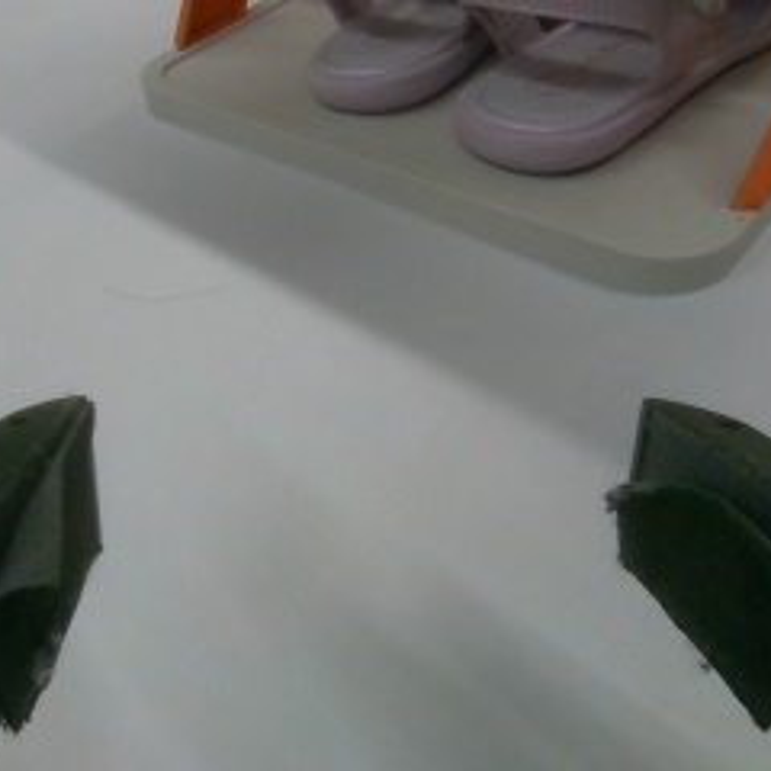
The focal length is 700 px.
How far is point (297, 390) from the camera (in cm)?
18.1
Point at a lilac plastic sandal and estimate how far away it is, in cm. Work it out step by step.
Position in the image: (406, 43)
Endpoints: (316, 56), (480, 56)
Apparent span = 480 - 316 = 164 px
Actual span ≈ 5.9 cm
Distance from the camera = focal length · actual span / apparent span = 700 · 5.9 / 164 = 25.2 cm
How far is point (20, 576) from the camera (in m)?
0.073
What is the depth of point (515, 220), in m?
0.198
